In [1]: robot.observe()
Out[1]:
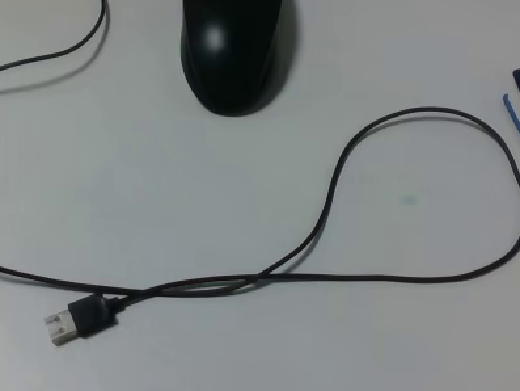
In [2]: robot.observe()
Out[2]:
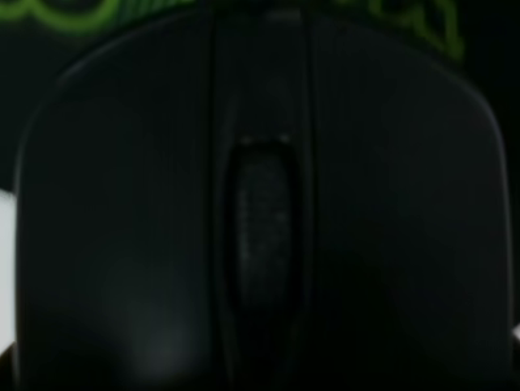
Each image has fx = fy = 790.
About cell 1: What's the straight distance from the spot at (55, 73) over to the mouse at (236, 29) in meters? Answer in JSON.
{"estimate_m": 0.110}
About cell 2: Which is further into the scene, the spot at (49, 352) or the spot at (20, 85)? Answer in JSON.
{"estimate": "spot at (20, 85)"}
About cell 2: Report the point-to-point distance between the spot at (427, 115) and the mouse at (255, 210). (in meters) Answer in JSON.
{"estimate_m": 0.022}
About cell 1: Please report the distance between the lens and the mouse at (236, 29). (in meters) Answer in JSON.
{"estimate_m": 0.406}
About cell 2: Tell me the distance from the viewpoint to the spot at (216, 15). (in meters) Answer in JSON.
{"estimate_m": 0.086}
